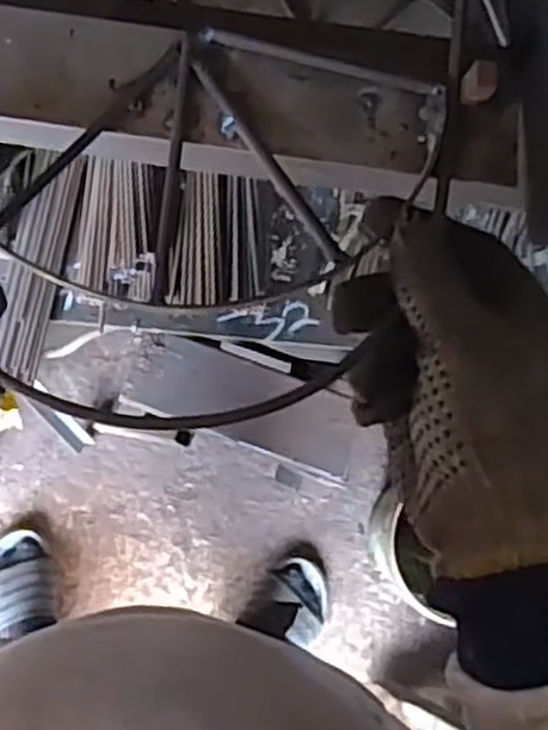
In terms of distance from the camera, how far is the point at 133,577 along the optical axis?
1267mm

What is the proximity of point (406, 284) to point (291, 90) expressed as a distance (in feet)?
0.322

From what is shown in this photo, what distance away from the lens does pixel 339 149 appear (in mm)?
355

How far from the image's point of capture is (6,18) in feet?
1.137

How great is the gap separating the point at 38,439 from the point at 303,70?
3.350 ft

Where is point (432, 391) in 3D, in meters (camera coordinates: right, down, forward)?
(0.056, 0.008, 0.312)

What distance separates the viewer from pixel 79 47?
351 mm

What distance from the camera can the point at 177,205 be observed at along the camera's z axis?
893mm

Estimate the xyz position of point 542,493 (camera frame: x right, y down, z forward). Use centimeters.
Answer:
(9.2, 4.3, 30.8)

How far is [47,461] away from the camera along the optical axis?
127.6 centimetres

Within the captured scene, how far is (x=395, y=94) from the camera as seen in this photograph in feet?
1.184

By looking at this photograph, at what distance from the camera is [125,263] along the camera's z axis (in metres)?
0.858

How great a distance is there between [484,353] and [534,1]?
15.3 cm

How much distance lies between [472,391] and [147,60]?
7.44 inches

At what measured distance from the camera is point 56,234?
893 mm

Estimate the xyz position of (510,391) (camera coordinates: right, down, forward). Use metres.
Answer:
(0.081, 0.008, 0.306)
